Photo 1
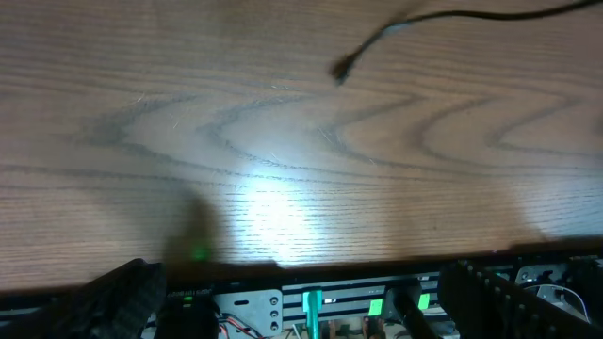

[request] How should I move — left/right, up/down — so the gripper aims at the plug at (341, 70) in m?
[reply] 0.035 to the right and 0.030 up
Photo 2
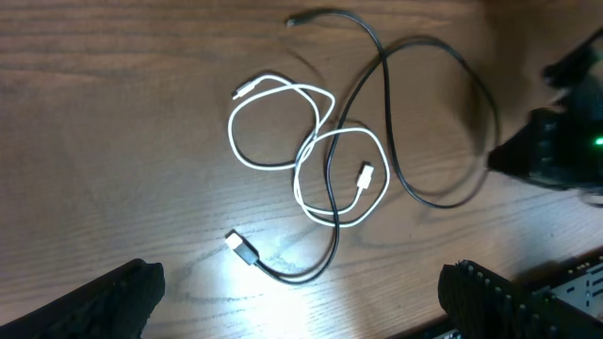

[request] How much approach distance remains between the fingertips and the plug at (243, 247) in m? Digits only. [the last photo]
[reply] 0.186
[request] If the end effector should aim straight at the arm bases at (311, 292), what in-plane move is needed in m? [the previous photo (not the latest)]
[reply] 0.009 to the right and 0.205 down
